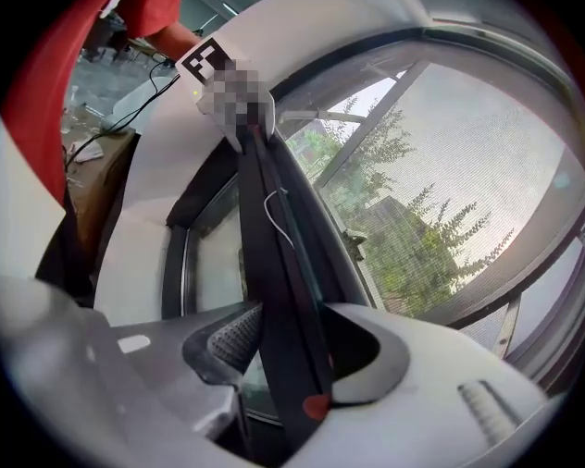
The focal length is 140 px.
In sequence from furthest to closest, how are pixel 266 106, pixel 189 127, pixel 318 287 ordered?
pixel 189 127 > pixel 266 106 > pixel 318 287

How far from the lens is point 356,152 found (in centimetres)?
48.2

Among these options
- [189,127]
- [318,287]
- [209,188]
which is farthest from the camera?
[209,188]

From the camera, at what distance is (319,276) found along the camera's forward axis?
0.105m

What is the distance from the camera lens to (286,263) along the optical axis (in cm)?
11.5

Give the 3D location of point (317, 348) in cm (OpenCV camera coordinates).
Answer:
(1.8, 8.2, 8.4)

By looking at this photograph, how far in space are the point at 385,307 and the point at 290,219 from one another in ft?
1.448

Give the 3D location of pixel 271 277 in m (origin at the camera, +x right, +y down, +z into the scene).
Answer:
(-0.018, 0.038, 0.118)

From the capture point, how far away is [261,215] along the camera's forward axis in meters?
0.145

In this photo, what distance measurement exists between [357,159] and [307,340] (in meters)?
0.589

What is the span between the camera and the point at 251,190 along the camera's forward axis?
0.173 meters

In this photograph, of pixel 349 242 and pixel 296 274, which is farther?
pixel 349 242

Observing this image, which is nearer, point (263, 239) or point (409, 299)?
point (263, 239)

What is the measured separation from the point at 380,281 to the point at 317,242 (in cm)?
40.2

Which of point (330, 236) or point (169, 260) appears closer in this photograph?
point (330, 236)

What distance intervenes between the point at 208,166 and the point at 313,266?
1.756 ft

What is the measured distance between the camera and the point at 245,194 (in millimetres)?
181

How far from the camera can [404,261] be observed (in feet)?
1.113

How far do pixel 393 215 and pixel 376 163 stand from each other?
19.5 centimetres

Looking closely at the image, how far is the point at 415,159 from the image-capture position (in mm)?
312

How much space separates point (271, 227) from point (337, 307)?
89mm

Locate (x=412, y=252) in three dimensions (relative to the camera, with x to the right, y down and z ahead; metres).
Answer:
(0.335, 0.053, 0.322)

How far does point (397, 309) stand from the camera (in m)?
0.331
